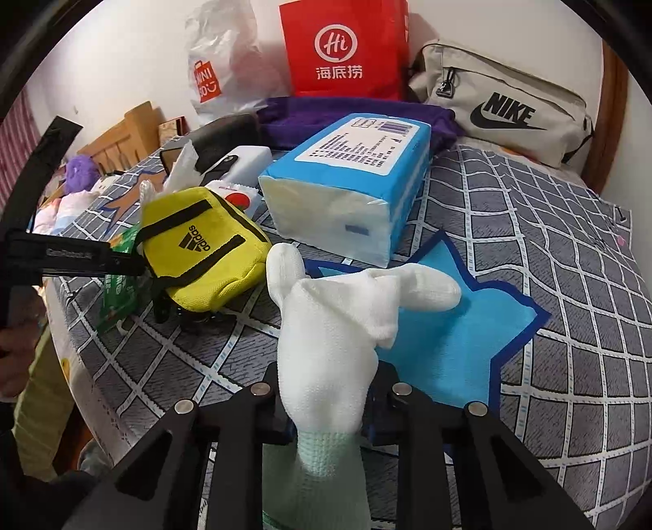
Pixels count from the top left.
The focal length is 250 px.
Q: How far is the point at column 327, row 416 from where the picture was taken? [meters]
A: 0.068 m.
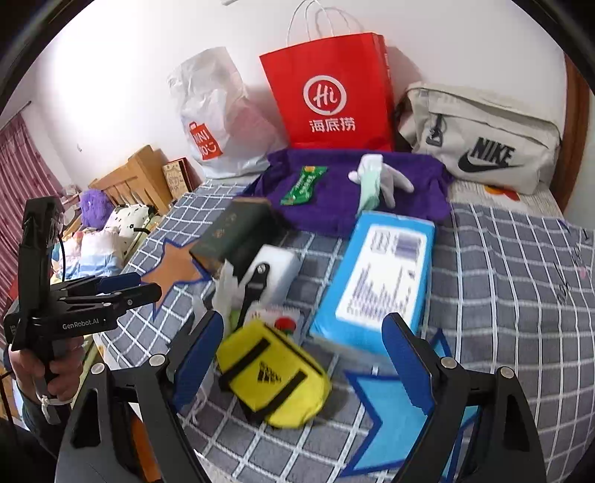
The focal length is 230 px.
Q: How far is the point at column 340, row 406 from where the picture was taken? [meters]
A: 0.182 m.
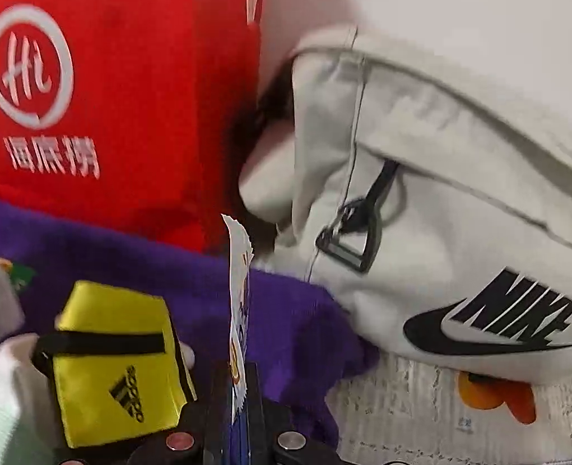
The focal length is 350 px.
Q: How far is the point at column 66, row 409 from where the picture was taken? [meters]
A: 0.100 m.
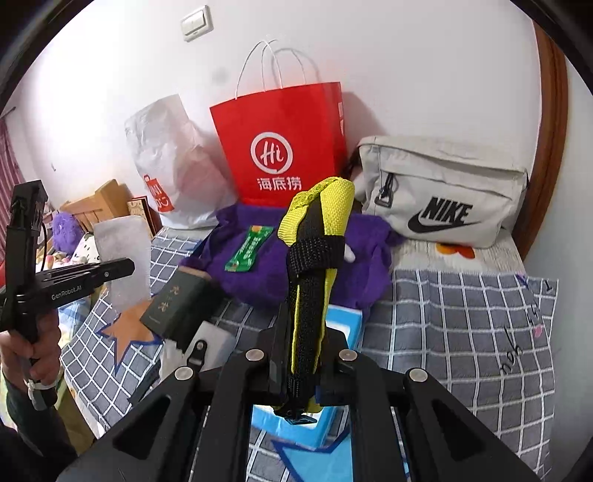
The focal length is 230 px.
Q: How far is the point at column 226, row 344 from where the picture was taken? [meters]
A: 0.272 m.
